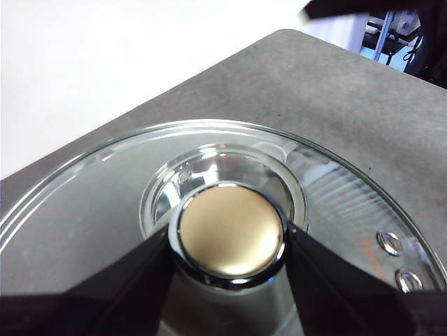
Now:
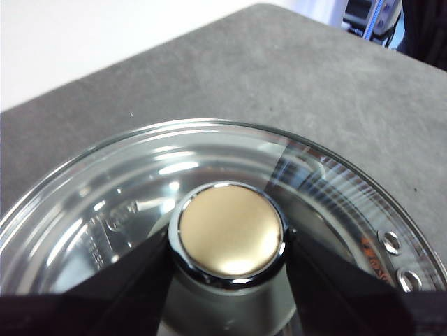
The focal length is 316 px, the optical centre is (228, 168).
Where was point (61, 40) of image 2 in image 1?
[144, 75]
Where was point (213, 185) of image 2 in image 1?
moved
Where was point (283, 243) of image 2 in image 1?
moved
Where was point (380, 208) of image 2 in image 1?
moved
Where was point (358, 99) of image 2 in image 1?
[344, 106]
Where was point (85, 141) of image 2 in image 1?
hidden
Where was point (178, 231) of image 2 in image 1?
moved
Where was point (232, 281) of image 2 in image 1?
moved
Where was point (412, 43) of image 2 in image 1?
[428, 46]
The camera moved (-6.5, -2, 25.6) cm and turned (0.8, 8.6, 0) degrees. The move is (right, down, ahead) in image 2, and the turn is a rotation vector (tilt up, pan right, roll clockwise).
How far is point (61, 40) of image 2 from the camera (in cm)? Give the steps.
Same point in image 1: (144, 75)
Lens distortion: small
Corrected for the turn = (144, 75) rotated by (-0.8, -8.6, 0) degrees = (91, 75)
Parallax in y = 75 − 40 = 35 px
Pixels from centre = 75 − 168 = -93 px
Depth = (focal length × move down − pixels from centre × move ahead) / parallax = (316 × (-2) − (-93) × 25.6) / 35 = (-632 − (-2380.8)) / 35 = 1748.8 / 35 = 50.0 cm
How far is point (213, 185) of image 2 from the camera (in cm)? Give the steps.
Same point in image 1: it moved, so can't triangulate
Depth by eye ≈ 12.2 cm
